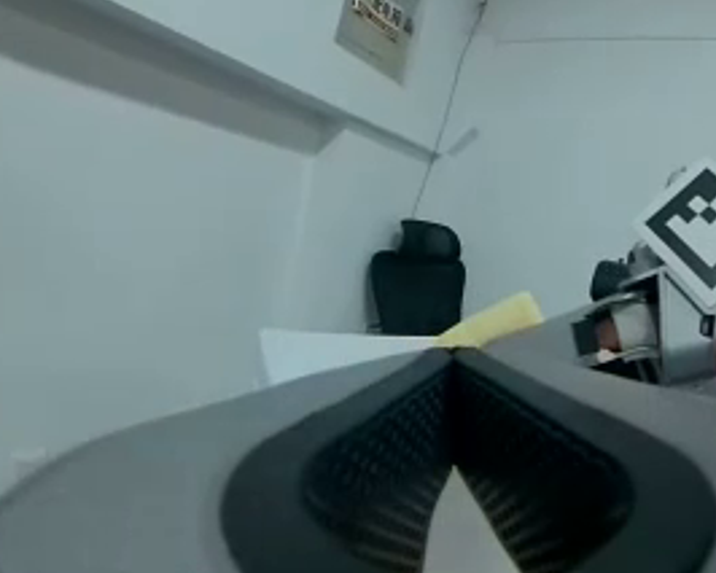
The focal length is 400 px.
How much distance separates the camera from the surface at (313, 127)?
A) 319 centimetres B) 140 centimetres C) 211 centimetres D) 92 centimetres
=> B
how far away is the surface at (453, 65) from the camera in this shot
A) 96 centimetres B) 171 centimetres C) 54 centimetres
=> B
distance from camera to the surface at (87, 1)?
A) 69 centimetres B) 137 centimetres
=> A
Based on this photo, what's the distance between the surface at (620, 186) and the surface at (453, 65)?
A) 97 centimetres B) 139 centimetres
=> A
Is the surface at (82, 200) more remote from the camera than the surface at (195, 230)?
A) Yes B) No
=> B
For this image, determine the depth of the surface at (458, 73).
A) 176 centimetres B) 97 centimetres C) 53 centimetres D) 320 centimetres
=> A
